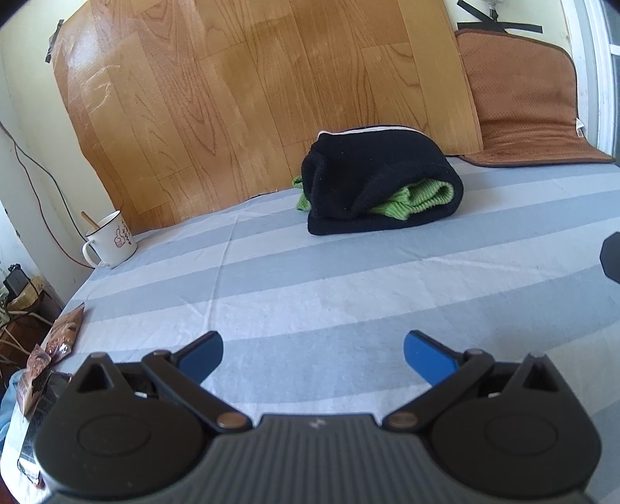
The black garment at (372, 175) and the white enamel mug at (111, 240): which one is nearer to the camera? black garment
Straight-line distance, the spot at pixel (130, 338) to the white enamel mug at (111, 240)? [cm] Roughly is fine. Digits only. 27
Give me the range from the camera to the striped blue-and-white sheet at (310, 295). [cm] Roughly is fine. Digits only. 26
